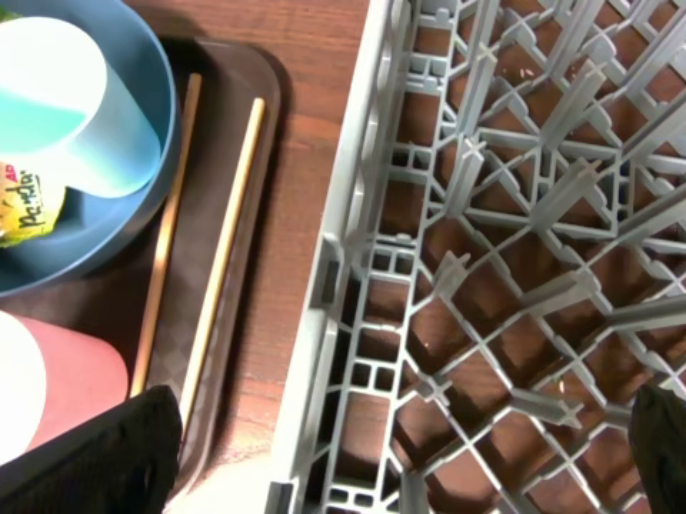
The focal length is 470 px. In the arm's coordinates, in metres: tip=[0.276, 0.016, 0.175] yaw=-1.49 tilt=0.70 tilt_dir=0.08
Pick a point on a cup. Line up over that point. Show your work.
Cup: pixel (43, 113)
Going straight down, the gripper lands at: (398, 398)
Error right in the image ≈ -0.197 m
Error up in the image ≈ 0.151 m
Image right, in the arm's axes = (cos(yaw), sin(yaw)) = (cos(-1.49), sin(-1.49)) = (0.081, -0.997)
Image up, in the arm's axes = (-sin(yaw), cos(yaw)) = (0.997, 0.081)
Move = error right · image right + error up · image up = -0.197 · (0.081, -0.997) + 0.151 · (0.997, 0.081) = (0.135, 0.209) m
Target = tip + move = (0.276, 0.016) + (0.135, 0.209) = (0.411, 0.225) m
Distance to move = √(0.135² + 0.209²) = 0.249 m
Lined up before moving (within 0.02 m)? 0.249 ≥ 0.02, so no
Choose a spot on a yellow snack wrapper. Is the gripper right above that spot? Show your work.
Yellow snack wrapper: pixel (23, 199)
Going straight down, the gripper lands at: (398, 398)
Error right in the image ≈ -0.230 m
Error up in the image ≈ 0.116 m
Image right, in the arm's axes = (cos(yaw), sin(yaw)) = (cos(-1.49), sin(-1.49)) = (0.081, -0.997)
Image up, in the arm's axes = (-sin(yaw), cos(yaw)) = (0.997, 0.081)
Move = error right · image right + error up · image up = -0.230 · (0.081, -0.997) + 0.116 · (0.997, 0.081) = (0.097, 0.239) m
Target = tip + move = (0.276, 0.016) + (0.097, 0.239) = (0.373, 0.255) m
Distance to move = √(0.097² + 0.239²) = 0.258 m
Lined up (within 0.02 m)? 0.258 ≥ 0.02, so no
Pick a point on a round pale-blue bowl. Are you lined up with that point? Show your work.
Round pale-blue bowl: pixel (100, 223)
Going straight down, the gripper lands at: (398, 398)
Error right in the image ≈ -0.187 m
Error up in the image ≈ 0.103 m
Image right, in the arm's axes = (cos(yaw), sin(yaw)) = (cos(-1.49), sin(-1.49)) = (0.081, -0.997)
Image up, in the arm's axes = (-sin(yaw), cos(yaw)) = (0.997, 0.081)
Move = error right · image right + error up · image up = -0.187 · (0.081, -0.997) + 0.103 · (0.997, 0.081) = (0.088, 0.195) m
Target = tip + move = (0.276, 0.016) + (0.088, 0.195) = (0.364, 0.211) m
Distance to move = √(0.088² + 0.195²) = 0.214 m
Lined up (within 0.02 m)? 0.214 ≥ 0.02, so no
